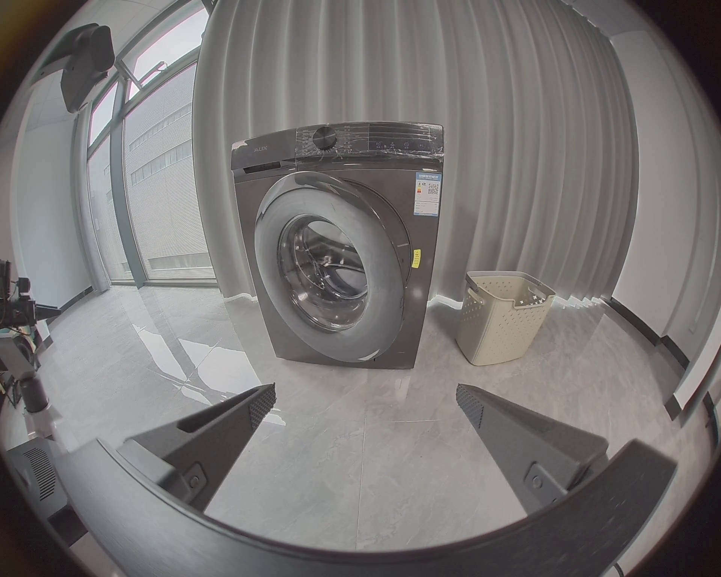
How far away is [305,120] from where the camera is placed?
777mm

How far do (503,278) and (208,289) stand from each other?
6.884 feet

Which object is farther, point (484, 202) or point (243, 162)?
point (484, 202)

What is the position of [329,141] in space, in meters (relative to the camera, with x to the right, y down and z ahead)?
(-0.077, -0.348, 0.394)

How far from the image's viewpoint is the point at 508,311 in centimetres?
59.4

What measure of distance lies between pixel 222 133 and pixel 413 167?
1.12 meters

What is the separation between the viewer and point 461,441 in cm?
46.8

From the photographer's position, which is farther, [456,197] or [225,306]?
[225,306]

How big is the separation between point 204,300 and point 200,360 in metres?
0.72

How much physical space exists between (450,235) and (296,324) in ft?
3.14

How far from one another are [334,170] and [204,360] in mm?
987

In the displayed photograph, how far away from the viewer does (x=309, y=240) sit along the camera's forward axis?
1.865 ft

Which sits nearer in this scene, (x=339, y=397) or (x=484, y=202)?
(x=339, y=397)

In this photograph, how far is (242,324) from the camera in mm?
1011

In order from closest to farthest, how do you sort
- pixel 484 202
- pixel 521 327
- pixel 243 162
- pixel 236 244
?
1. pixel 243 162
2. pixel 521 327
3. pixel 484 202
4. pixel 236 244

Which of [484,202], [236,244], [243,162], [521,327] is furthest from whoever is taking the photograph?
[236,244]

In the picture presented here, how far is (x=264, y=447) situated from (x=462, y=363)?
2.678 feet

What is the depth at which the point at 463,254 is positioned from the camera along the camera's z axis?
3.495 feet

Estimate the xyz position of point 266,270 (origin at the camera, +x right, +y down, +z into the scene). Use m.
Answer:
(-0.297, -0.055, 0.574)

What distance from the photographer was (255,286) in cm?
62.8

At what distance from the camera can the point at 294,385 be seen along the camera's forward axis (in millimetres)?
680

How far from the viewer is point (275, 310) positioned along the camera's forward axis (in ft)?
2.17

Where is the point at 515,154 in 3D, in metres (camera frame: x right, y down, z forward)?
(0.821, -0.710, 0.733)
